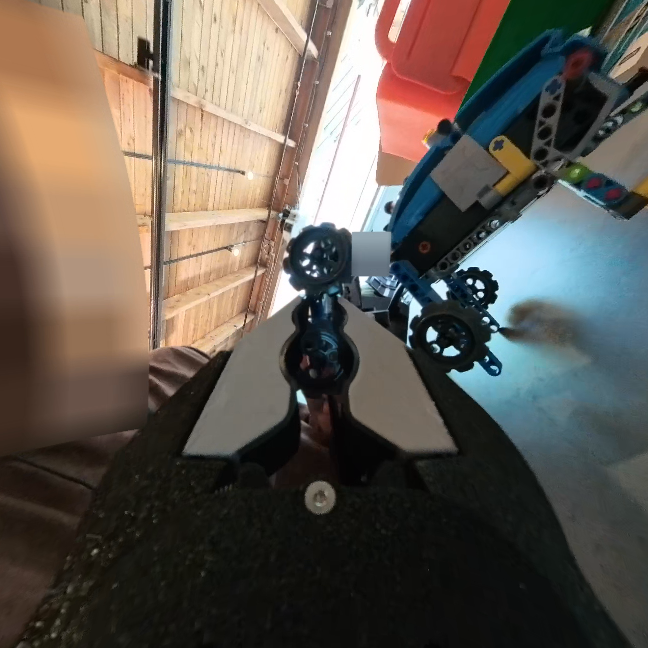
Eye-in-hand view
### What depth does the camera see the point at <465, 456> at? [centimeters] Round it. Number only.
6

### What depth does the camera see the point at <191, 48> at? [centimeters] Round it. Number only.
271

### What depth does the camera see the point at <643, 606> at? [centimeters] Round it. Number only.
7

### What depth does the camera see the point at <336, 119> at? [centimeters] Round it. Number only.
487

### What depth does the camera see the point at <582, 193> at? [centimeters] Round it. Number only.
12

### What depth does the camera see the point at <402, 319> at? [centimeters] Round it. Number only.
42

